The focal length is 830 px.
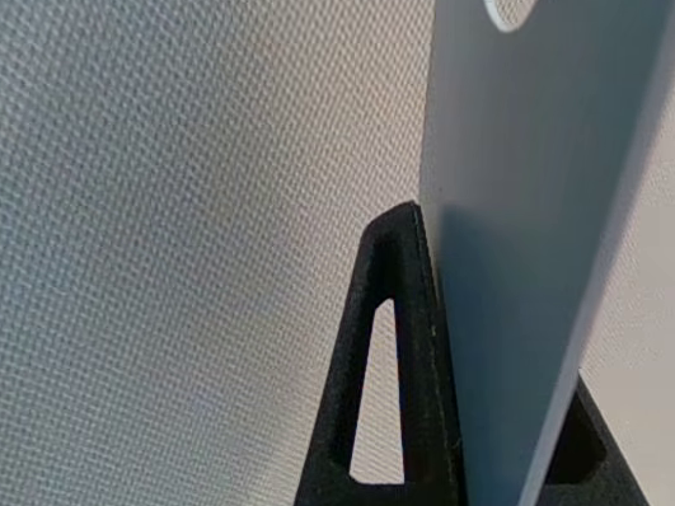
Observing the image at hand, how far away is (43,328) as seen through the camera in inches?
6.28

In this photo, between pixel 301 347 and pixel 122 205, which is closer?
pixel 122 205

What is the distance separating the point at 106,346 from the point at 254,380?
4.3 centimetres

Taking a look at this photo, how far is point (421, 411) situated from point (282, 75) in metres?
0.092

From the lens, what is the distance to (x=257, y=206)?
17.9 cm

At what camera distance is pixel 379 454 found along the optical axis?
227 mm

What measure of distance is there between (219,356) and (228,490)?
0.143ft

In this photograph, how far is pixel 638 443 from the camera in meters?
0.382

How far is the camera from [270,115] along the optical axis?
170 mm

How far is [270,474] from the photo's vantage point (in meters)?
0.222

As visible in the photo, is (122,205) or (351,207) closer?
(122,205)

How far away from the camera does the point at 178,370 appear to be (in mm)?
185

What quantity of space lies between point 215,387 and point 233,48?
0.079 metres

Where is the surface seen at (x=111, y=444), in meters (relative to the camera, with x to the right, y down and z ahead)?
(-0.050, 0.042, 0.182)

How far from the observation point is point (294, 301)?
198 mm

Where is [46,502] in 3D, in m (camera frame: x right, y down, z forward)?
(-0.063, 0.054, 0.178)

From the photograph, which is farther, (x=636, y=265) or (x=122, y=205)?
(x=636, y=265)
